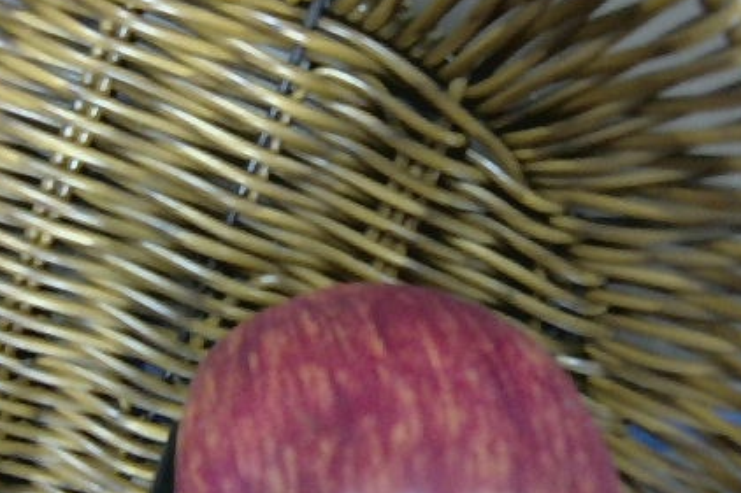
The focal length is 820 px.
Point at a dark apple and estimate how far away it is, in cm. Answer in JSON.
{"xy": [394, 460], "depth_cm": 10.9}
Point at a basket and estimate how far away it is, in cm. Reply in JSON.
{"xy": [104, 69], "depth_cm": 16.0}
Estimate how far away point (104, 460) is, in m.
0.19
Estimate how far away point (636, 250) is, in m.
0.16
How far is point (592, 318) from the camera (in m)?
0.17
